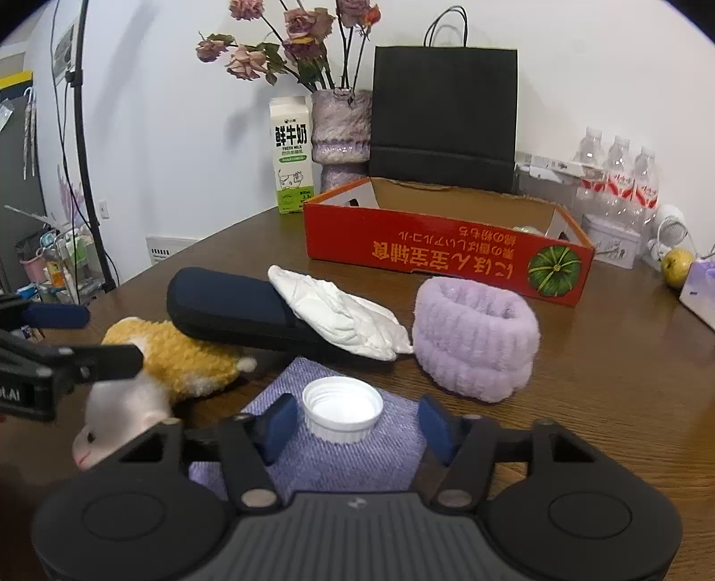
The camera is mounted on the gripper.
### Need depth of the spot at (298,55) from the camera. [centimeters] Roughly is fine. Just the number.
42

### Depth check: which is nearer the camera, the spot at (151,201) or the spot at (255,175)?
spot at (255,175)

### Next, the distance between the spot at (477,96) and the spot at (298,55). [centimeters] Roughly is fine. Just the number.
30

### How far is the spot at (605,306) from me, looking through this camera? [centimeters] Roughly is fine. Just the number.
31

